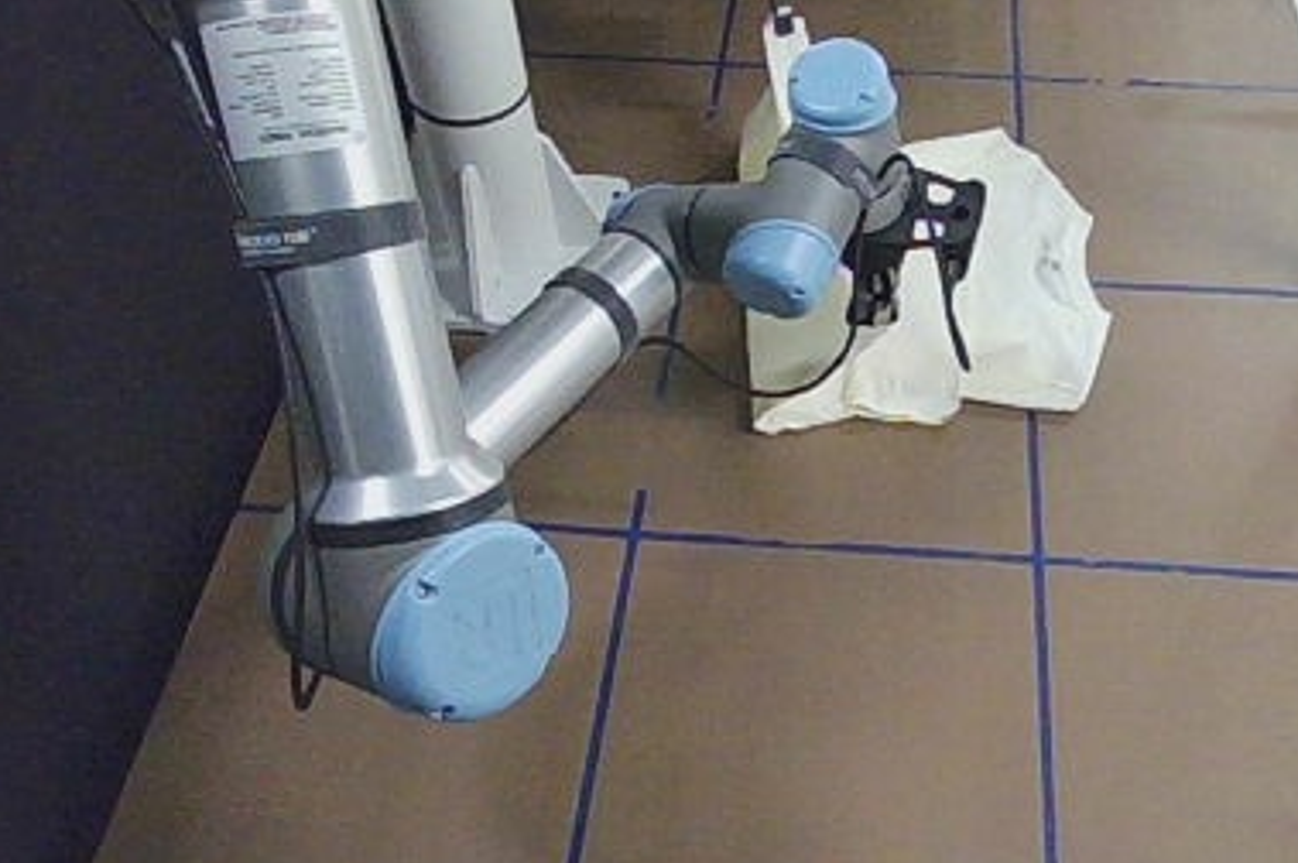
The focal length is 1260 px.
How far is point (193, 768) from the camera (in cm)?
109.9
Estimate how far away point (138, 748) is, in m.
1.129
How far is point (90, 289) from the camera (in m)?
1.060
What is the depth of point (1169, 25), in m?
1.774
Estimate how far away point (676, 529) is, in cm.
125.6
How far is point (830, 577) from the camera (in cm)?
122.2
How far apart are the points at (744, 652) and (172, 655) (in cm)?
54.4
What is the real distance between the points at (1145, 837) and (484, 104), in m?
0.939
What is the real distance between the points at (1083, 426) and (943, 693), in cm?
36.4
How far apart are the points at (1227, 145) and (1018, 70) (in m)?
0.298
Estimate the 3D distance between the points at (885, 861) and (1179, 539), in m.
0.451
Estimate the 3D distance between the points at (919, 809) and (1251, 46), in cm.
124.9
